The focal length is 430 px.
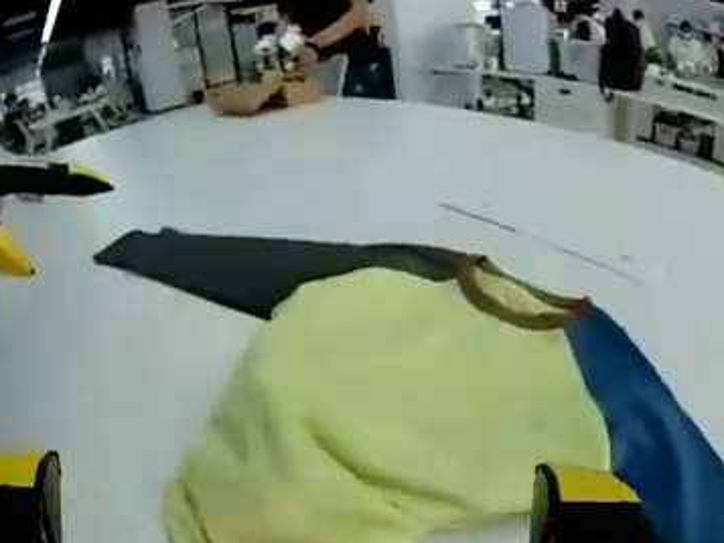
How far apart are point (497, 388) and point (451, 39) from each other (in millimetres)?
2903

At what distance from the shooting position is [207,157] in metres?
0.889

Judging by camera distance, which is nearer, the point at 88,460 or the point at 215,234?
the point at 88,460

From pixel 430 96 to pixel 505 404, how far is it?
302.1 cm

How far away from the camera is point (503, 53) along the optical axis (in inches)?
87.39

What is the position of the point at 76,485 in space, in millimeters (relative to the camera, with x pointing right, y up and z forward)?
(-179, -144, 210)

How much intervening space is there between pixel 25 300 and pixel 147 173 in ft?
1.598

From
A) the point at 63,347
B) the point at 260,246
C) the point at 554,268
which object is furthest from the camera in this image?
the point at 260,246

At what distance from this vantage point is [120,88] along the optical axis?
4.603 m

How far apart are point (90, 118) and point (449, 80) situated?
4.429 m

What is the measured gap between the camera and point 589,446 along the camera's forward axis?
0.697 feet

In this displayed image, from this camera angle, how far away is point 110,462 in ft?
0.749

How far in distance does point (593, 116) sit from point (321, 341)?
2.233m

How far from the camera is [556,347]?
0.309 meters

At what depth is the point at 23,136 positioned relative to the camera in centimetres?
392.8

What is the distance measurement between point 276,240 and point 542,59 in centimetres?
227.2

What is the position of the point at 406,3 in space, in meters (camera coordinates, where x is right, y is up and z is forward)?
(0.379, 1.833, 2.546)

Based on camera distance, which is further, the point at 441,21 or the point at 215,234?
the point at 441,21

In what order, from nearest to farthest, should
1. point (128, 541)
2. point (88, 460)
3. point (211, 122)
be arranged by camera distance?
point (128, 541) → point (88, 460) → point (211, 122)

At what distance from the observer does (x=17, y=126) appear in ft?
12.672

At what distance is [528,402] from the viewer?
0.251 meters

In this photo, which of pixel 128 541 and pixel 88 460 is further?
pixel 88 460

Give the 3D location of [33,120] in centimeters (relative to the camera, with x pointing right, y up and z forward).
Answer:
(-401.6, 191.8, 396.0)
